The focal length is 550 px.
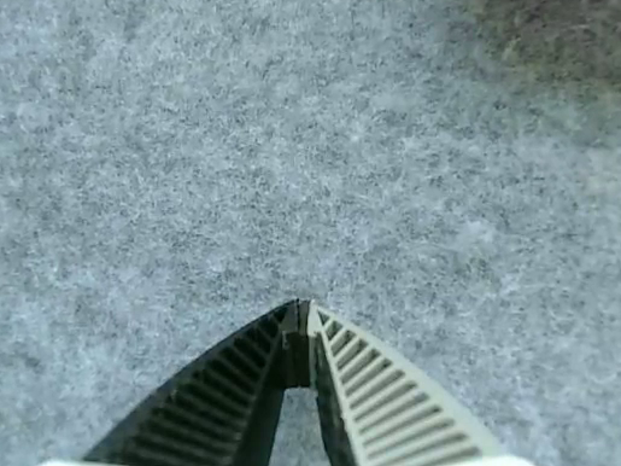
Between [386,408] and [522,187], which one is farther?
[522,187]

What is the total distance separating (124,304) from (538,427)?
4.04 inches

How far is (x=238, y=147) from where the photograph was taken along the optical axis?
0.13 meters

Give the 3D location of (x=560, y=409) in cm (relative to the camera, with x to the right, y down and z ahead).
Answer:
(6.0, 4.2, 13.1)

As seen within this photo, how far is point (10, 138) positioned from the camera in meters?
0.15

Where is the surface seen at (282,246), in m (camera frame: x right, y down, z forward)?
(-0.007, 0.003, 0.129)

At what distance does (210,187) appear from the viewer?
0.13 meters

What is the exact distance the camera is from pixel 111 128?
136 mm

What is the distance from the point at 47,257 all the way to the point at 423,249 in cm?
9.4

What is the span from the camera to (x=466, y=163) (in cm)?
13.3

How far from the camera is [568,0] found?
0.13 meters

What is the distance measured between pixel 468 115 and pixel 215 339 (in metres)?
0.08

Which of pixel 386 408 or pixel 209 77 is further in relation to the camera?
pixel 209 77

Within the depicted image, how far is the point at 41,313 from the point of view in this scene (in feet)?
0.47

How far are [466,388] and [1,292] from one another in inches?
4.75

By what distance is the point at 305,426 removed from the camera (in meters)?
0.13

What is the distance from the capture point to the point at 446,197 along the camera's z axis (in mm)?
130

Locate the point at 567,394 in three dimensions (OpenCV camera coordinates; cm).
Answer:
(6.2, 3.9, 13.1)

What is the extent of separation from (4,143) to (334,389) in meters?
0.11

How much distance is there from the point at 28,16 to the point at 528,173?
0.13 m
